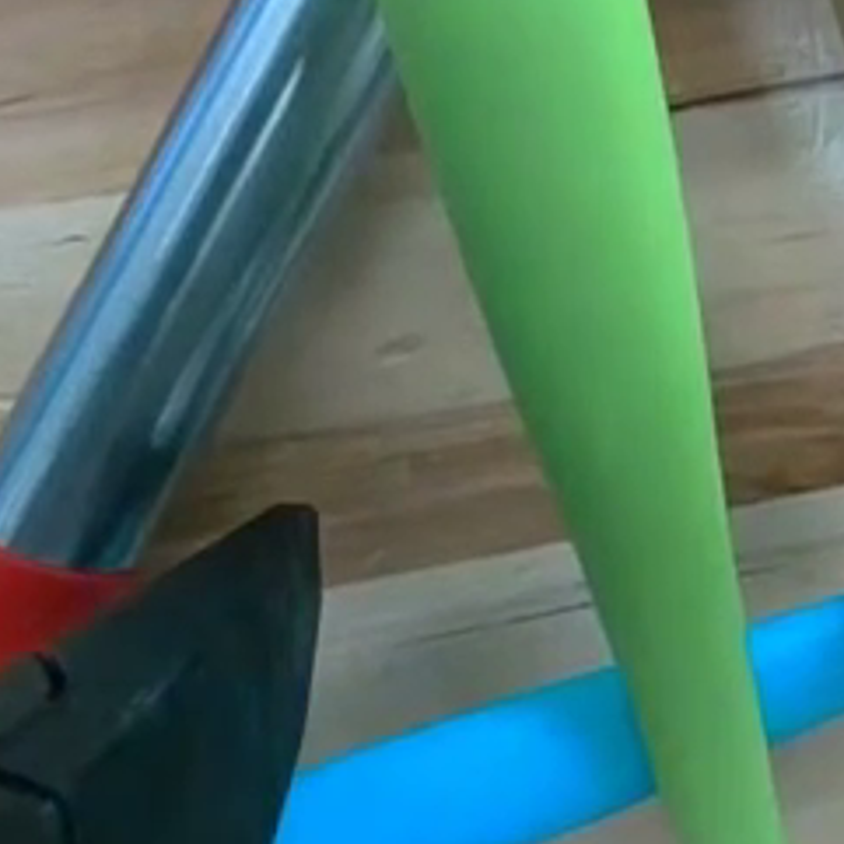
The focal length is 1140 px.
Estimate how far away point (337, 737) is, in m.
0.125
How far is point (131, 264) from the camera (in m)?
0.095
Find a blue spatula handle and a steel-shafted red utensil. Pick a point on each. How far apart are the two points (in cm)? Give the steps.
Blue spatula handle: pixel (488, 775), depth ≈ 11.4 cm
Steel-shafted red utensil: pixel (155, 285), depth ≈ 9.5 cm
Gap in the image plane ≈ 5.5 cm
Depth gap = 11.4 - 9.5 = 1.9 cm
Straight-line distance = sqrt(gap in the image plane^2 + depth gap^2) = sqrt(5.5^2 + 1.9^2) = 5.8 cm
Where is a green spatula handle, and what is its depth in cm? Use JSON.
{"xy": [558, 285], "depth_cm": 7.7}
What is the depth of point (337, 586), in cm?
12.0
